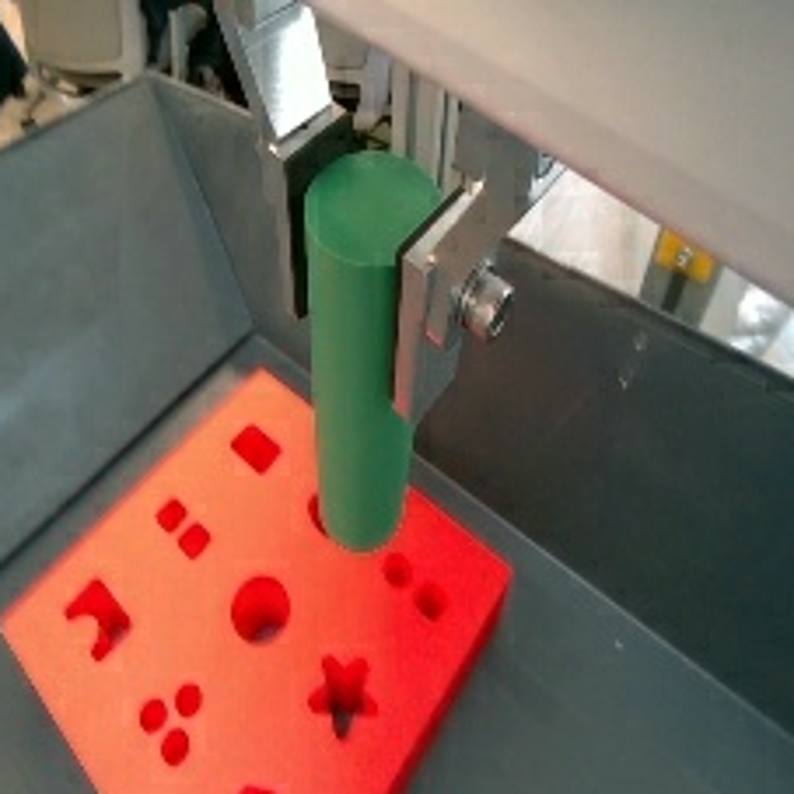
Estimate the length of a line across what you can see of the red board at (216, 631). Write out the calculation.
Physical size ≈ 23.2 cm
Edges: (92, 530), (401, 783)
Size in pixels = √((401 - 92)² + (783 - 530)²) = 399 px
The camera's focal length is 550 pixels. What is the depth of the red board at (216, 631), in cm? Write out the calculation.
Distance from the camera = focal length · physical size / size in pixels = 550 · 23.2 / 399 = 32.0 cm
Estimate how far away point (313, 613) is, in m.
0.330
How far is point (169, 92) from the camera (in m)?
0.502
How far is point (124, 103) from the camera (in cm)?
49.9
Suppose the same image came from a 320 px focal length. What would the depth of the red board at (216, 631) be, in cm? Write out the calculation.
Distance from the camera = focal length · physical size / size in pixels = 320 · 23.2 / 399 = 18.6 cm
